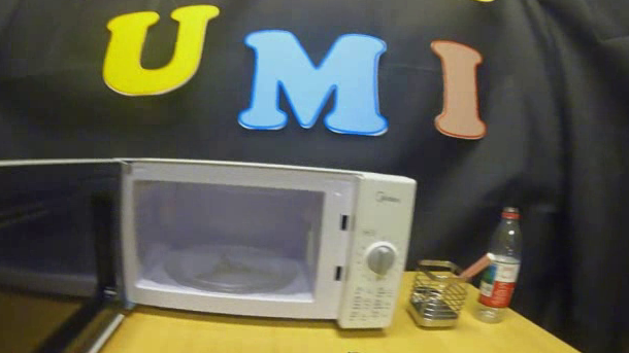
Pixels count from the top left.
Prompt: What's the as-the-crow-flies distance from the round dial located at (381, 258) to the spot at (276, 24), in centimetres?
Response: 69.7 centimetres

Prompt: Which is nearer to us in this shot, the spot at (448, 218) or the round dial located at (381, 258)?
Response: The round dial located at (381, 258)

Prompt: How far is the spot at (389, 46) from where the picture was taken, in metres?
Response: 0.791 metres

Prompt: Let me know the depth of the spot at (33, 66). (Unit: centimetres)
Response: 69.5 centimetres

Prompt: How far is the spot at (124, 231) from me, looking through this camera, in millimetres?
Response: 384 millimetres

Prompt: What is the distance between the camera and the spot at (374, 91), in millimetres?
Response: 778 millimetres

